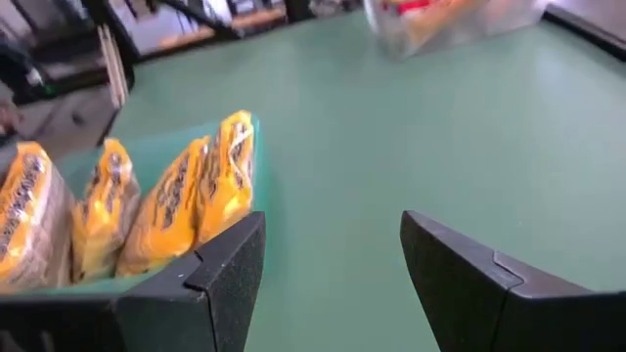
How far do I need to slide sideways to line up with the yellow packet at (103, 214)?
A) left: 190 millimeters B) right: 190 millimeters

A

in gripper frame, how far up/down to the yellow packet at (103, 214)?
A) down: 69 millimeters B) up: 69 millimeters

A

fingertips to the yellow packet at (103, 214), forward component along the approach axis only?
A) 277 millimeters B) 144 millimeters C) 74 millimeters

B

